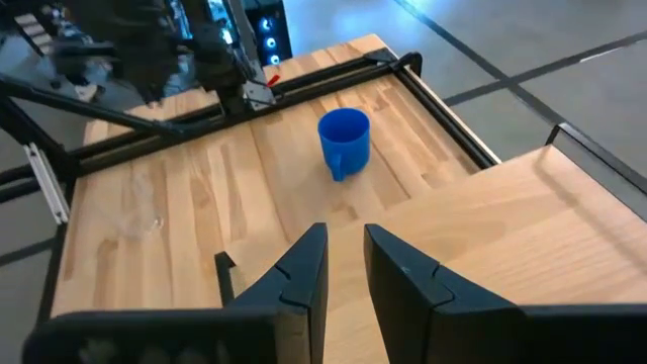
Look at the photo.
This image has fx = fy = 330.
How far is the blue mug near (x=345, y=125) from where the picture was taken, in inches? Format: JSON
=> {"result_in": 22.6}
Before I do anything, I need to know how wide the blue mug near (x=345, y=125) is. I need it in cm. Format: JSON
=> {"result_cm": 7.7}
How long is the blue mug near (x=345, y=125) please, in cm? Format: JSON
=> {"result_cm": 11.0}
